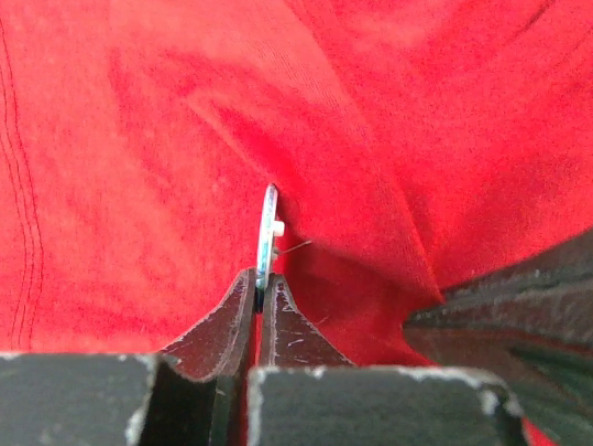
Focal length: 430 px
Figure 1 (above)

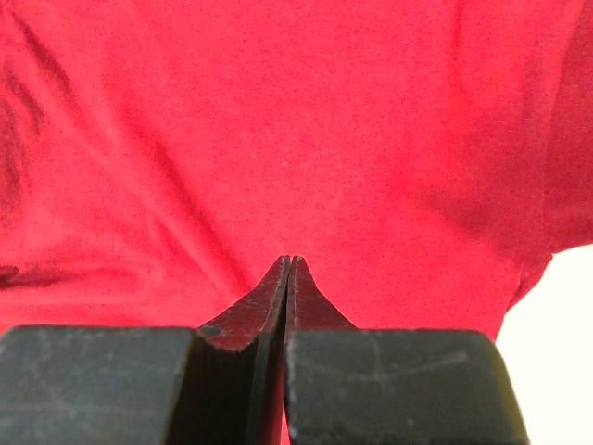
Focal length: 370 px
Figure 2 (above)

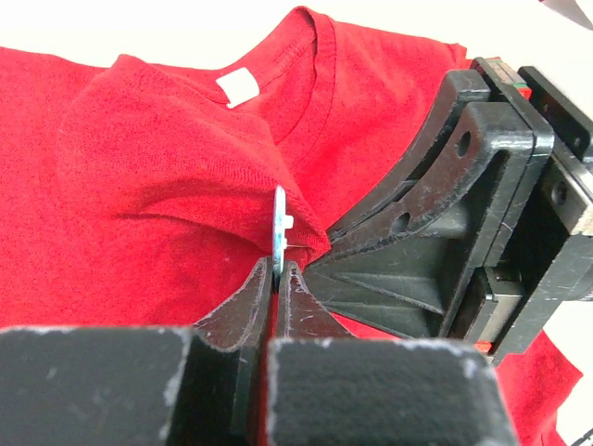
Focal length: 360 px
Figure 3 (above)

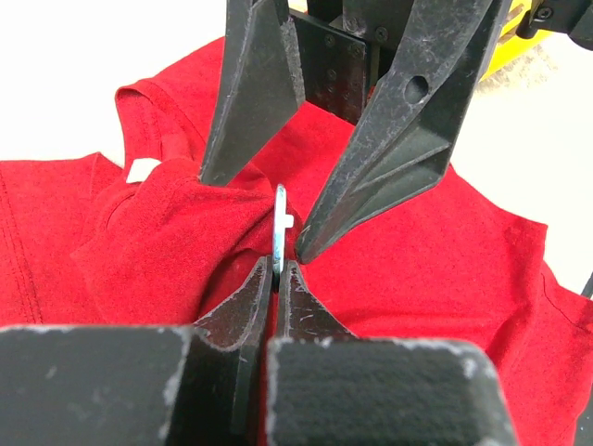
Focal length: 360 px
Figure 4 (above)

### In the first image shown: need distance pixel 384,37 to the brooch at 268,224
10.6 cm

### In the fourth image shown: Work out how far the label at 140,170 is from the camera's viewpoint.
24.7 cm

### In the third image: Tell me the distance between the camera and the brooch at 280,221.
13.1 cm

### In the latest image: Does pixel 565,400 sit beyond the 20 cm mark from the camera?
yes

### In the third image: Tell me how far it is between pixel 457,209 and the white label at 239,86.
19.1 cm

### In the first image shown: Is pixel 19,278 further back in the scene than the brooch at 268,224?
yes

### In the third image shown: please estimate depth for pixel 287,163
26.7 cm

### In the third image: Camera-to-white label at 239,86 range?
25.7 cm

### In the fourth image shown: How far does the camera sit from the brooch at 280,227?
13.7 cm

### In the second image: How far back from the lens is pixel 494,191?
20.3 cm

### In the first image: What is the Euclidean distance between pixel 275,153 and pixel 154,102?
7.7 cm

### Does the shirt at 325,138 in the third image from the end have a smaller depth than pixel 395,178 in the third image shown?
no

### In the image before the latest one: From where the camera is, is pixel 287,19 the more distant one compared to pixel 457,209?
yes

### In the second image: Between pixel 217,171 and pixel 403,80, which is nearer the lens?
pixel 403,80

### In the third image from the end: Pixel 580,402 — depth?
25.0 cm

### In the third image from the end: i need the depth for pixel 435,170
20.5 cm

